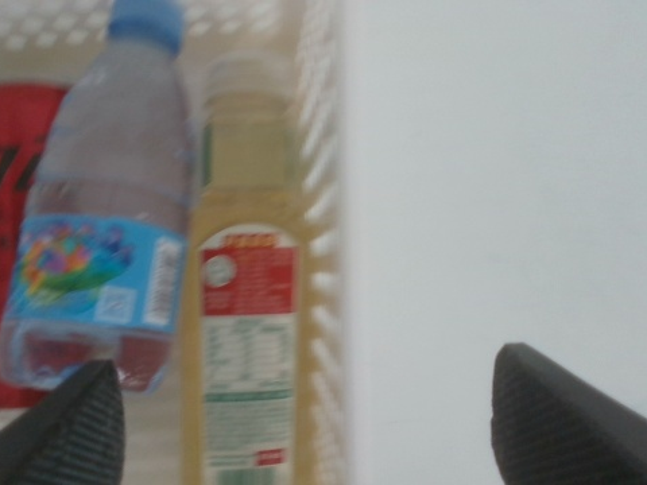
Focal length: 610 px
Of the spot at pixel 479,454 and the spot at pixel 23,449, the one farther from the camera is the spot at pixel 479,454.
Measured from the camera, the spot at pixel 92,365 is 11.0 centimetres away.
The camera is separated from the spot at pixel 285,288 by 25.1 centimetres.
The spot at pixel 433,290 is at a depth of 33.9 centimetres.
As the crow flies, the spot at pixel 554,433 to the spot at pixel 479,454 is 25.7 centimetres.
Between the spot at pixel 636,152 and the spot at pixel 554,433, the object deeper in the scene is the spot at pixel 636,152.
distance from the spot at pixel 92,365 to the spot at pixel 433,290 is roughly 25.1 centimetres
